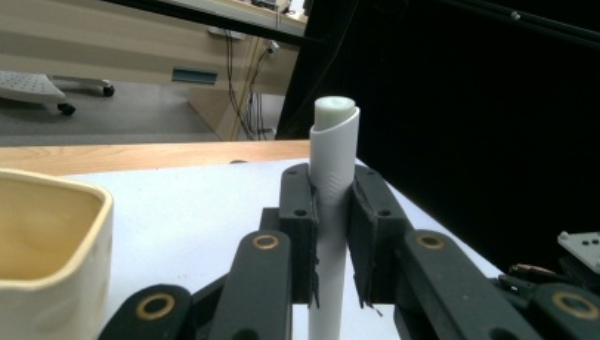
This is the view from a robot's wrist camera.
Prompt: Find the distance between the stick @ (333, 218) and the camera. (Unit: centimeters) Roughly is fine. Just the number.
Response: 10

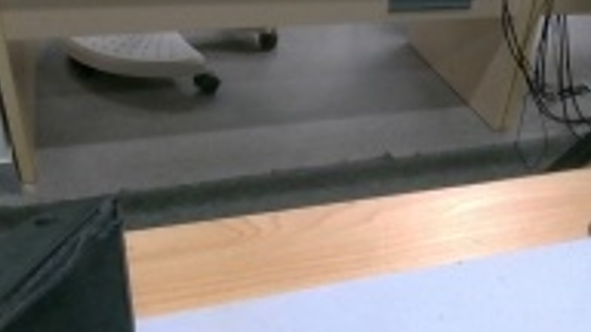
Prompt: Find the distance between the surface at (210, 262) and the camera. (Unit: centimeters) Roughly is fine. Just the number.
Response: 42

